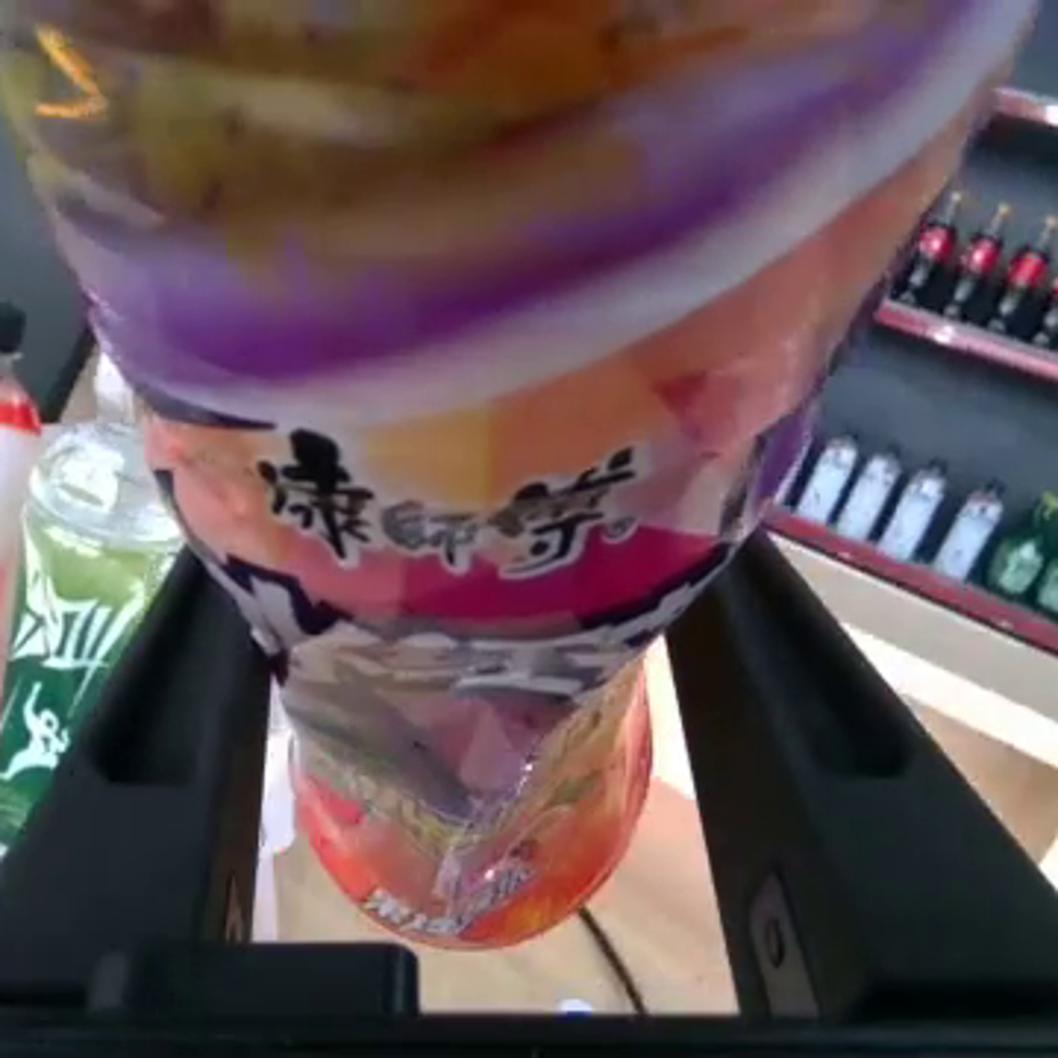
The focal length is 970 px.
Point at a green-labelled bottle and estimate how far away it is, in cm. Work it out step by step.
Location: (1021, 556)
Edges: (1006, 596), (1038, 501)
Apparent size = sqrt((1038 - 1006)^2 + (596 - 501)^2) = 100 px
Real size ≈ 16.2 cm
Distance = focal length * real size / apparent size = 970 * 16.2 / 100 = 157.1 cm
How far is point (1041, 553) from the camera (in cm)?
144.7
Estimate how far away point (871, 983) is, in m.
0.065
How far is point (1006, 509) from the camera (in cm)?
154.1
